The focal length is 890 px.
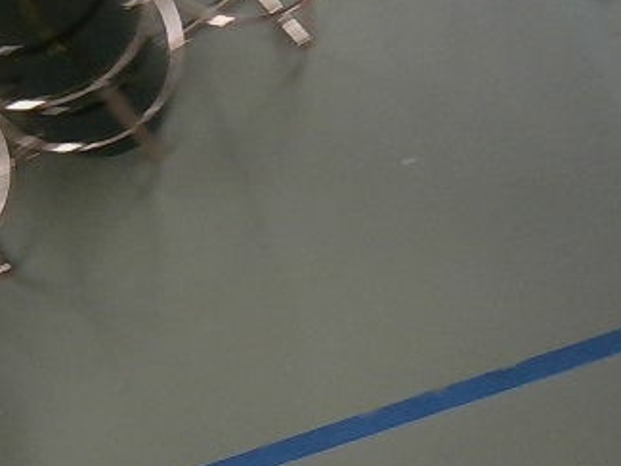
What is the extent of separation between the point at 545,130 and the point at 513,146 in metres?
0.02

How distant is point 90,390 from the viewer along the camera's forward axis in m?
0.40

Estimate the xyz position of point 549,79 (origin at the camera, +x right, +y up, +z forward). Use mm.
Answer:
(114, 74, 435)

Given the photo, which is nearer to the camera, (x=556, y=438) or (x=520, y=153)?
(x=556, y=438)

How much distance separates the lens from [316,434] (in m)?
0.39

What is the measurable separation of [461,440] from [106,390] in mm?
159

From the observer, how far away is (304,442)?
1.292 ft

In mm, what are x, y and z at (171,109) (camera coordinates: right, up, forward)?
(-67, 60, 425)

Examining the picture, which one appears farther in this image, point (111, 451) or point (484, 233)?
point (484, 233)

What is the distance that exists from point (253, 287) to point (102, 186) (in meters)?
0.09

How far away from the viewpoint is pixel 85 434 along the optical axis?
0.39m

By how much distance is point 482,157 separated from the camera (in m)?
0.42

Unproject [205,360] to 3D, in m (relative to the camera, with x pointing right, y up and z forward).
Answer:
(-0.047, -0.057, 0.400)

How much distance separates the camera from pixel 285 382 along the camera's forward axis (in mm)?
399

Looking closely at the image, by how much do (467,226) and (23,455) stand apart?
226mm

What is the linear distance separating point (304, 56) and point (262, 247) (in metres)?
0.10

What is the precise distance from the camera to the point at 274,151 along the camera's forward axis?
0.42m

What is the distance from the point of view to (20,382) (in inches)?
15.57

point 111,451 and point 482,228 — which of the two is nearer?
point 111,451

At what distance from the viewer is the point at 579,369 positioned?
0.40 meters

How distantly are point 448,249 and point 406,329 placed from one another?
4.2 centimetres
